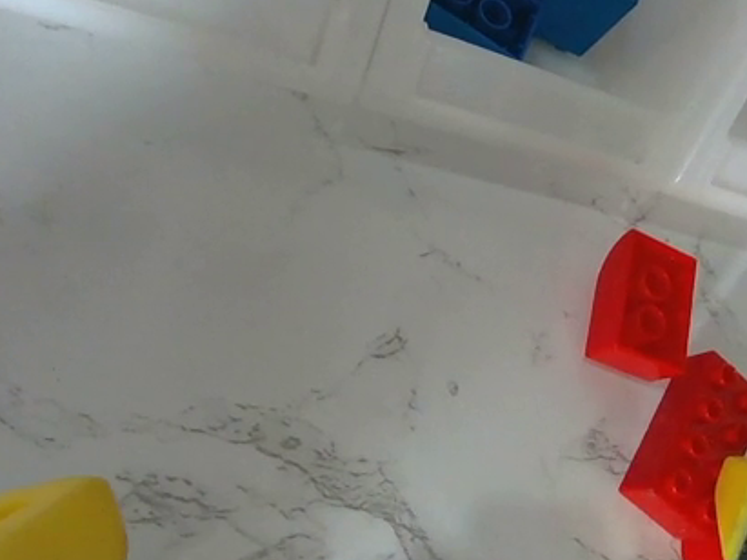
Does the stray red lego at (642, 310) measure narrower than 0.024 m? Return a boolean.
Answer:
False
Which way should someone move the stray red lego at (642, 310) so it appears centred left-to-right in the photo, with the camera unchanged?
Answer:
Left.
